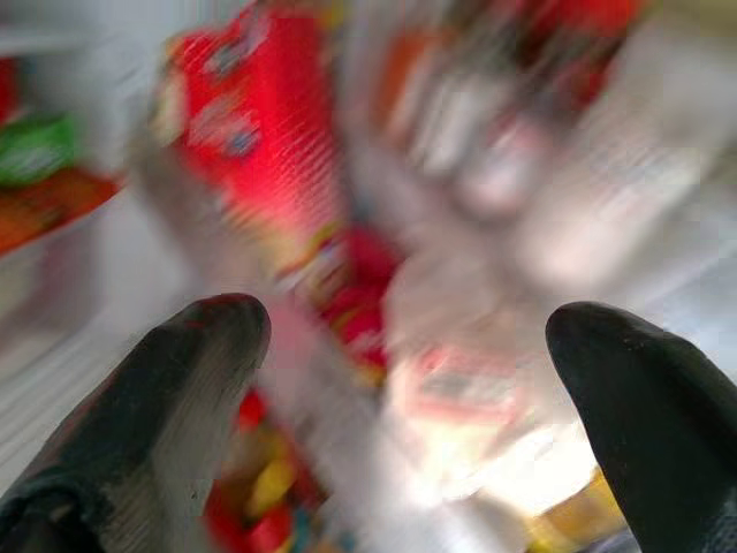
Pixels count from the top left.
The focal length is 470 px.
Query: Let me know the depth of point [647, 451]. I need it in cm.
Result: 7.1
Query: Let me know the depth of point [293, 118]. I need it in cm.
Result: 31.4
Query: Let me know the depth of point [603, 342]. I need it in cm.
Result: 8.2
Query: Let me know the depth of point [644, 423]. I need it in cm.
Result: 7.1
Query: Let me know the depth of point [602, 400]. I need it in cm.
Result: 8.3
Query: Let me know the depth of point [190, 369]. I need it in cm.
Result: 6.6
